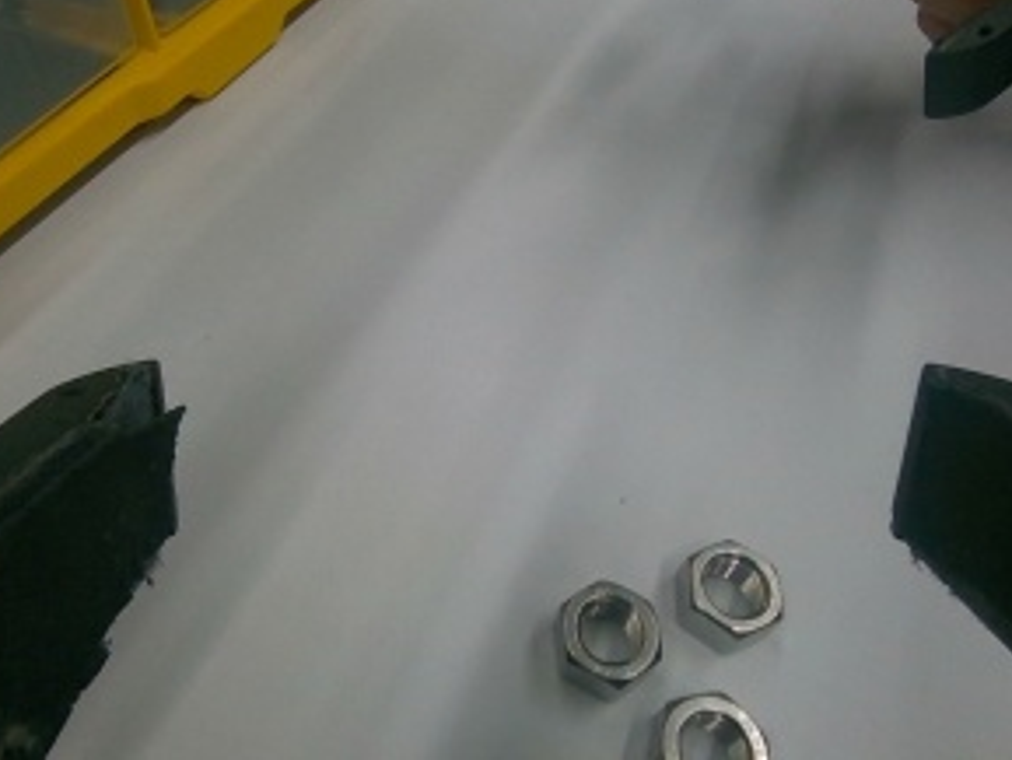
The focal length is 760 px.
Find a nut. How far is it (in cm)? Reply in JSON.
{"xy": [607, 628], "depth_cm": 17.2}
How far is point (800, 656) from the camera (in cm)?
17.3
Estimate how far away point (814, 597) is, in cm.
18.2
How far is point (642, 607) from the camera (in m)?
0.168
